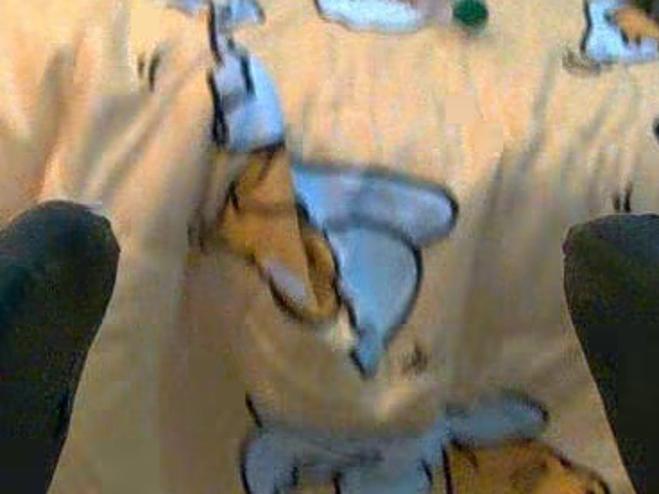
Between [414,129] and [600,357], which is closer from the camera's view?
[600,357]

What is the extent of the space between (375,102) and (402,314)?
0.153m

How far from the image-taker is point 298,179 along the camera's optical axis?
0.486 m

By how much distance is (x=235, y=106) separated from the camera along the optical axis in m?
0.454

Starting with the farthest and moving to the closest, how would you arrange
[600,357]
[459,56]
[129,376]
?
[459,56]
[129,376]
[600,357]

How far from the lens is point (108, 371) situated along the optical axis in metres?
0.454

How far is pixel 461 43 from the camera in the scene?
23.54 inches

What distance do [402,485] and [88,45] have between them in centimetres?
42.7

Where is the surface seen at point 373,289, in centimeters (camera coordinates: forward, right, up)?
(50.3, 2.9, -2.9)

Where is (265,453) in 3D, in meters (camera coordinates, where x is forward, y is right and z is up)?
(0.564, -0.049, -0.157)

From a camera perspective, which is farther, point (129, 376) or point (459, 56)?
point (459, 56)

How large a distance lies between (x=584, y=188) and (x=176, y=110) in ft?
0.957

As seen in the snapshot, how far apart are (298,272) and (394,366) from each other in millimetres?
102

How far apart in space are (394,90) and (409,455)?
293 mm

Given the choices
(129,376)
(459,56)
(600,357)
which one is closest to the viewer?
(600,357)

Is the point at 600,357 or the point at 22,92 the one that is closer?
the point at 600,357

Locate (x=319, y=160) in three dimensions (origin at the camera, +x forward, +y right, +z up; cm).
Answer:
(49.2, -0.7, 5.9)

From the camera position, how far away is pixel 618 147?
1.743 ft

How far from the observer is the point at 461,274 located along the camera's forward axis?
20.14 inches

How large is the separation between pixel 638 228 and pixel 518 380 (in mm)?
506

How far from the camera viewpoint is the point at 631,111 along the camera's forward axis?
1.791 ft

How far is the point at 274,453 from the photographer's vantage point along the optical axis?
56.7cm

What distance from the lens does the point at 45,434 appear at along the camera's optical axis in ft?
0.259
